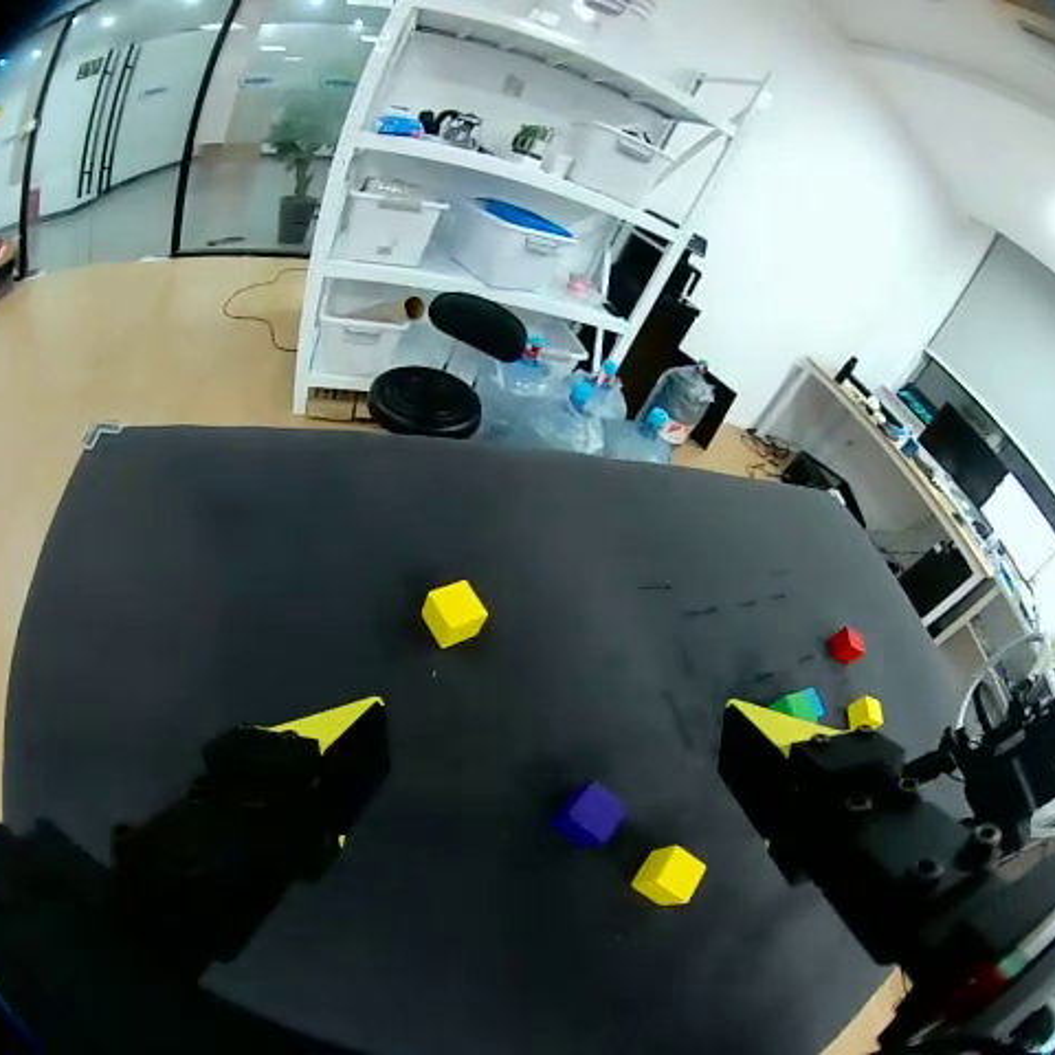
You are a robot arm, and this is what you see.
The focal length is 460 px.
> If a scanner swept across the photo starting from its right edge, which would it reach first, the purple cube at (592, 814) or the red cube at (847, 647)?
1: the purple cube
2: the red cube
2
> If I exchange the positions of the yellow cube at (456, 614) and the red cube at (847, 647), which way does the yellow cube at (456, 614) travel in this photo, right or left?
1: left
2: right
2
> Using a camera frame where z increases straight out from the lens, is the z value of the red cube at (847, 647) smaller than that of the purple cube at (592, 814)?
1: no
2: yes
1
